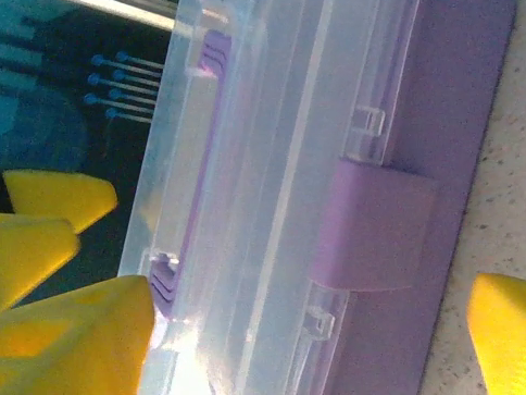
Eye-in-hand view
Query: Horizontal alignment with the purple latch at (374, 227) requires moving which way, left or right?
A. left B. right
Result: B
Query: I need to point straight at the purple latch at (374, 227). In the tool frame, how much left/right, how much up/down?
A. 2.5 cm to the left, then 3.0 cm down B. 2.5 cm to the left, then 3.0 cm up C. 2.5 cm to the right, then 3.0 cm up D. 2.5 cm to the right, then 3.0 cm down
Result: D
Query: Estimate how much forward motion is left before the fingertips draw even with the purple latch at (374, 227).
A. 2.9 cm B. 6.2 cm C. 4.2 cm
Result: B
